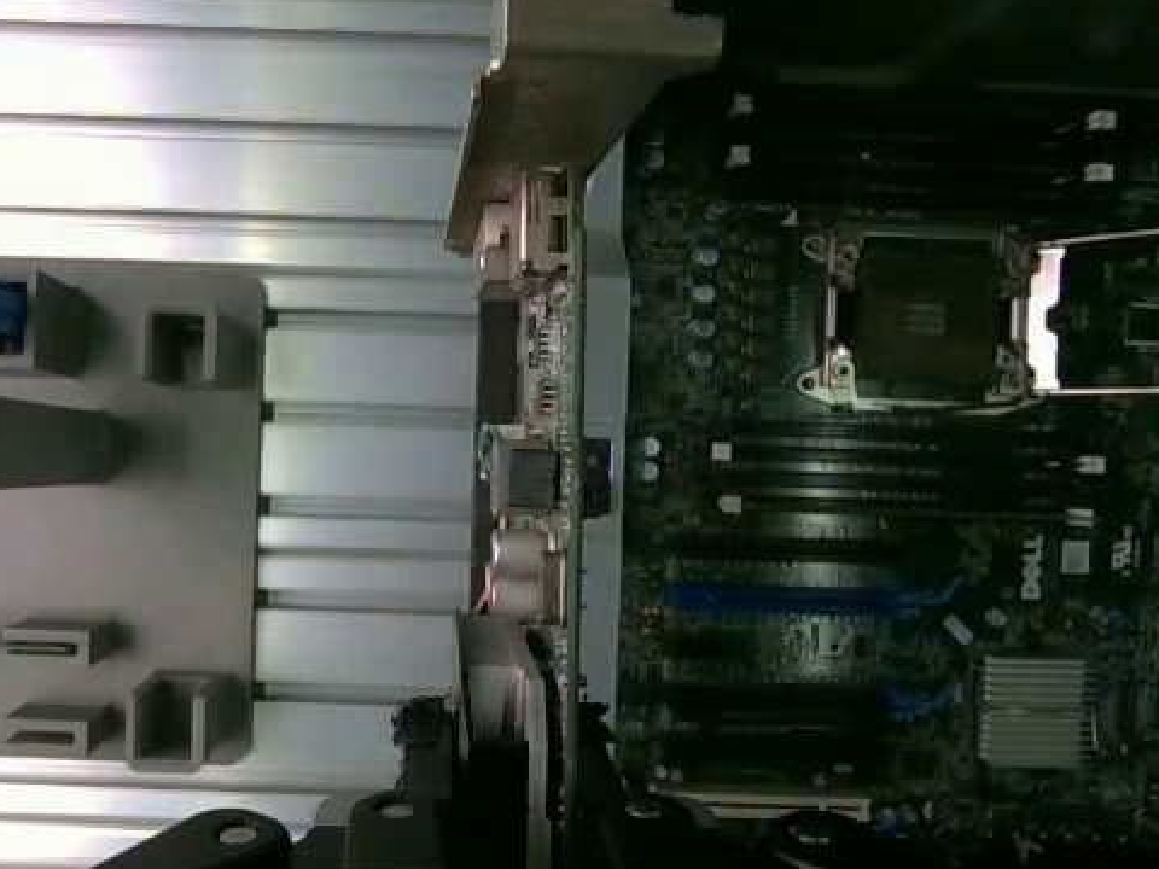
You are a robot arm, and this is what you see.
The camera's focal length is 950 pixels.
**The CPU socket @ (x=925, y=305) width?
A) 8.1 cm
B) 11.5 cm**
A

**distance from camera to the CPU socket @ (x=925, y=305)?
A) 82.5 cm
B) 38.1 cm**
B

